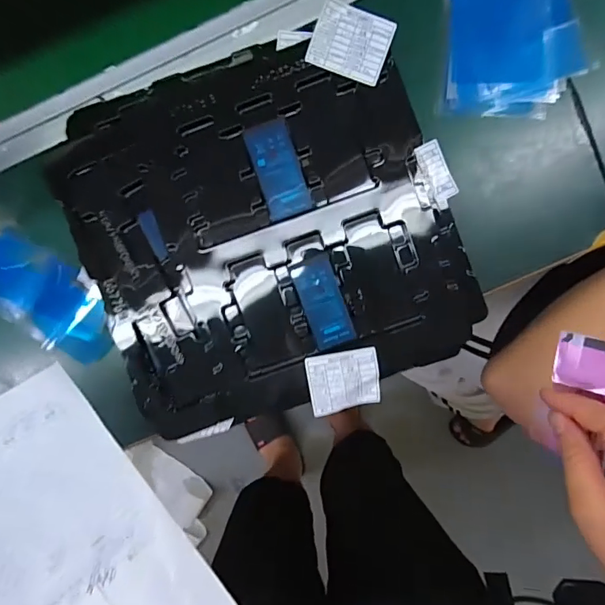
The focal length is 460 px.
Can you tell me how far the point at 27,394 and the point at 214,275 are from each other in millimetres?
162

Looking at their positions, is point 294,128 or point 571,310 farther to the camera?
point 571,310

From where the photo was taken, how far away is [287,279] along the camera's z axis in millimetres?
391

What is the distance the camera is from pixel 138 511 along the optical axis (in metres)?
0.31

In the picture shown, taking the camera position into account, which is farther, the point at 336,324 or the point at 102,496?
the point at 336,324

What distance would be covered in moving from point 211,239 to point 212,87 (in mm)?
122

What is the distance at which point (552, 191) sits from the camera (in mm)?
442

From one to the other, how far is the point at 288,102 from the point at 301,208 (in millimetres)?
86

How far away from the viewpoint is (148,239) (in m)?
0.40

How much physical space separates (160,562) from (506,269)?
15.89 inches

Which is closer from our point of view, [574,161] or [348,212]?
[348,212]

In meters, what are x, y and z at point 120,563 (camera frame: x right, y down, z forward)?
(-0.119, 0.170, 0.301)

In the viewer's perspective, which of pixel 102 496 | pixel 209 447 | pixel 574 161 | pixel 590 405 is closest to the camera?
pixel 590 405

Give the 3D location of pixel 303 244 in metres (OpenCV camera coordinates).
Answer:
(0.001, -0.049, 0.387)

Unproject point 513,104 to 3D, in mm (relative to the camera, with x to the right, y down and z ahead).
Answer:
(195, -183, 424)

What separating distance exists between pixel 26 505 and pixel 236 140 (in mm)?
302

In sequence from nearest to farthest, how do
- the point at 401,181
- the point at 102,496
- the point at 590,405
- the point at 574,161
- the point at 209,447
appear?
the point at 590,405
the point at 102,496
the point at 401,181
the point at 574,161
the point at 209,447

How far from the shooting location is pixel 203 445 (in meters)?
1.21

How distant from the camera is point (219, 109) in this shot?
37.4cm

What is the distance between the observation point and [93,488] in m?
0.31

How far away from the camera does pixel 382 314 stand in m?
0.39

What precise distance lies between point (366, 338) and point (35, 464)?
10.11 inches

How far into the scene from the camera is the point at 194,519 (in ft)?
3.89
